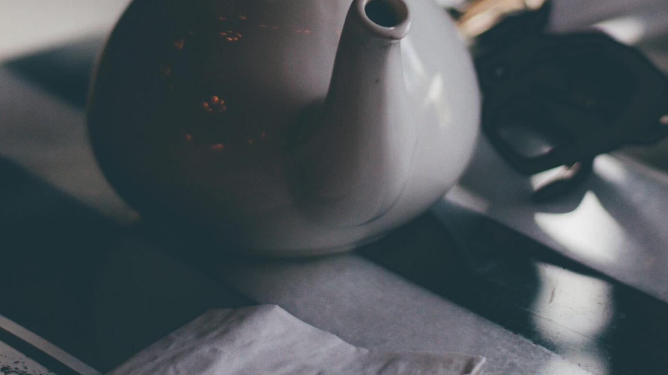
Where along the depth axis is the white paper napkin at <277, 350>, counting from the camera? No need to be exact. The estimated depth of the white paper napkin at <277, 350> from the camera is 43 cm.
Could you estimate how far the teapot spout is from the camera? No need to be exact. The depth at the teapot spout is 44 cm.
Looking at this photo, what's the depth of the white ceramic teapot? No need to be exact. The camera sees the white ceramic teapot at a depth of 45 cm.
